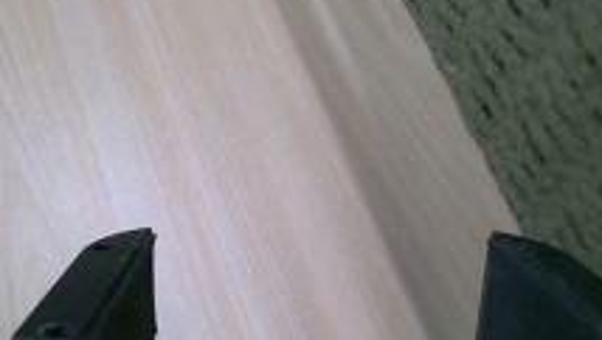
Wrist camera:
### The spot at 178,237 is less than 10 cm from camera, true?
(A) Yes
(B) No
(B)

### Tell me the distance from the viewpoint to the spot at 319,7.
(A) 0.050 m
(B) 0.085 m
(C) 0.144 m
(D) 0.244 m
(D)

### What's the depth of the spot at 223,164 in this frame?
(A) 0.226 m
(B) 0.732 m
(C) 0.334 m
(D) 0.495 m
(A)

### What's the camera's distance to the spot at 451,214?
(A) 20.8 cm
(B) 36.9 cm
(A)

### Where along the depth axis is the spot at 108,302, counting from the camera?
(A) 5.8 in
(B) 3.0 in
(B)

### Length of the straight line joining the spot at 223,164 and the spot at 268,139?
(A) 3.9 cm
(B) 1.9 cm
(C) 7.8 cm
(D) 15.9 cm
(B)

